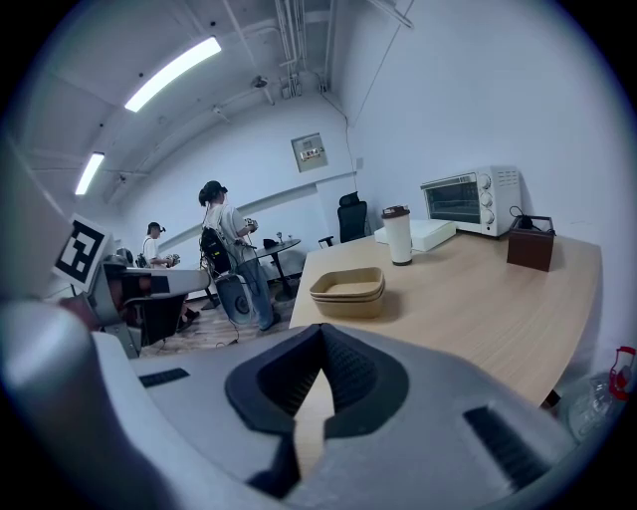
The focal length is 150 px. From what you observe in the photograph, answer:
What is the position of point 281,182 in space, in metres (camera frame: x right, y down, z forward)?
(-0.601, -1.058, 2.215)

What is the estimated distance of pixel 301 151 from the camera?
2120 millimetres

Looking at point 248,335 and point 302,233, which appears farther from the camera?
point 302,233

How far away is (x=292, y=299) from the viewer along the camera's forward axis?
1940 millimetres

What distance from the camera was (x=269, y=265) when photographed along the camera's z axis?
2542 mm

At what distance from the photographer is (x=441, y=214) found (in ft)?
2.04

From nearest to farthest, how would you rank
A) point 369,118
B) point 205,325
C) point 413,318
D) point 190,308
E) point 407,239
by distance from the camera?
point 413,318 < point 407,239 < point 369,118 < point 205,325 < point 190,308

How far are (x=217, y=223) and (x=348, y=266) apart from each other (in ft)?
4.07

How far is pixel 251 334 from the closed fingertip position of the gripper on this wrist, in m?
1.78

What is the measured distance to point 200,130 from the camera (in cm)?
189.6

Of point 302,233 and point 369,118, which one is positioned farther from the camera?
point 302,233

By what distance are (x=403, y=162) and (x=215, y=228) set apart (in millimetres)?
1796

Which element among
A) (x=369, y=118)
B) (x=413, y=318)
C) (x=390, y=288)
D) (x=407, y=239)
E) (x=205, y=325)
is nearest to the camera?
(x=413, y=318)

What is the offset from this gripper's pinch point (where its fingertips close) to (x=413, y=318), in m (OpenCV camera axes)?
(0.187, 0.078, 0.137)

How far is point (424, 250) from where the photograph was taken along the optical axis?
0.49 metres

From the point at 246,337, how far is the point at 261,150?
8.740 ft

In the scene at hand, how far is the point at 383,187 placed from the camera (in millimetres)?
1674

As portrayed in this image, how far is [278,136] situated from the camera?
2.04 m

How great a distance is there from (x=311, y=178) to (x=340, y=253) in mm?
1840

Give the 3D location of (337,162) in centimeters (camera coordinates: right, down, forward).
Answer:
(29.4, -136.6, 215.5)

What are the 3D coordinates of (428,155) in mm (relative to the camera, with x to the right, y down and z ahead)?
(772, -663, 816)

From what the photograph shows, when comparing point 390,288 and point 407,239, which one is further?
point 407,239

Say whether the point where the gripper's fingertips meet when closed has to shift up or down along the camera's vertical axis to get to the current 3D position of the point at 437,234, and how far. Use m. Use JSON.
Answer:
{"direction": "up", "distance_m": 0.112}

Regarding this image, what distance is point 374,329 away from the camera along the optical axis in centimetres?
25.3

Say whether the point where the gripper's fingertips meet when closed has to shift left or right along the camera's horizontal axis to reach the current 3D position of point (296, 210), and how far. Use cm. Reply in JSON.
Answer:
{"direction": "left", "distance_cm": 36.7}

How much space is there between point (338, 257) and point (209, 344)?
188.9cm

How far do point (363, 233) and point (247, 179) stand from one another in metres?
2.01
